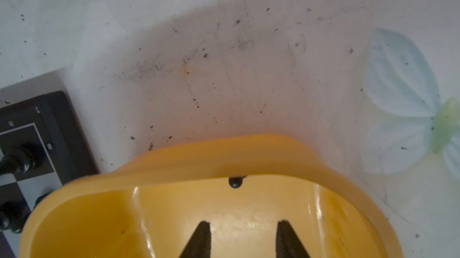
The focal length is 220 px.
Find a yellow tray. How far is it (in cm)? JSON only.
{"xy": [106, 233], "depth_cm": 13.9}
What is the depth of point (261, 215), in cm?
15.1
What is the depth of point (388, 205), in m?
0.15
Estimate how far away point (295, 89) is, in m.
0.14
